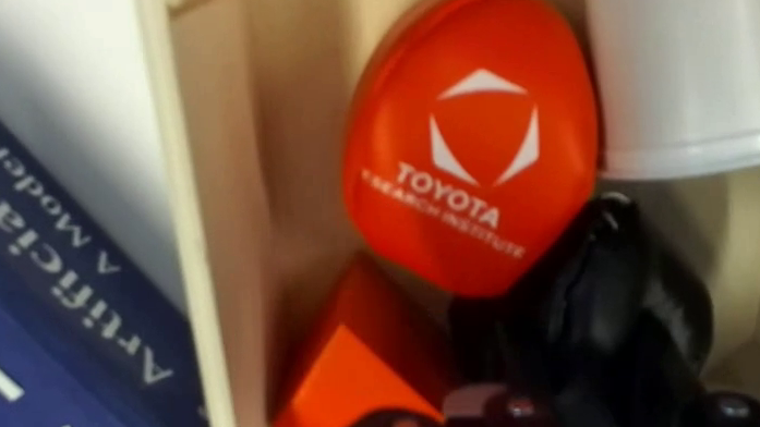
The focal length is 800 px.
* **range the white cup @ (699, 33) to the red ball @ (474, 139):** 4.6 centimetres
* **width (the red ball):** 5.2 centimetres
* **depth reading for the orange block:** 16.3 centimetres
